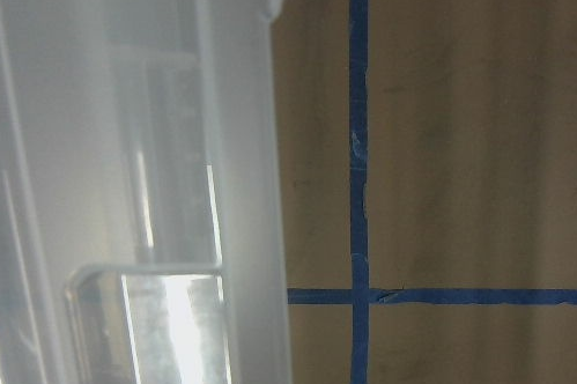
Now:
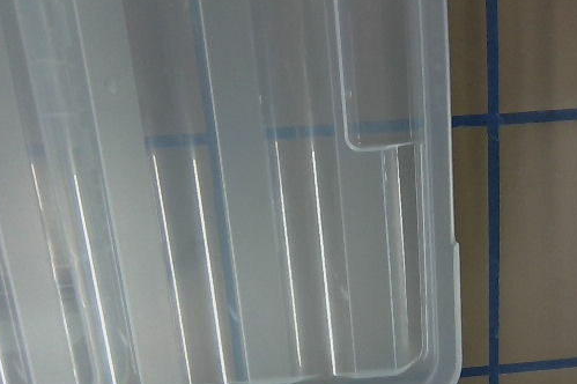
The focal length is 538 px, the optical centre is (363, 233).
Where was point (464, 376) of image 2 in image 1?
out of view
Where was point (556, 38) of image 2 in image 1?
out of view
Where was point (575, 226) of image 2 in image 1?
out of view
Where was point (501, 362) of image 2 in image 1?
out of view
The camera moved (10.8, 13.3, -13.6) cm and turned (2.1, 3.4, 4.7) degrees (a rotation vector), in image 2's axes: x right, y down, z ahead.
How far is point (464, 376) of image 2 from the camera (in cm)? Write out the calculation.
In image 1: out of view, so can't triangulate
Depth: about 52.6 cm
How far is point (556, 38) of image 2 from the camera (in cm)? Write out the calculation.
In image 1: out of view, so can't triangulate
Depth: about 46.0 cm
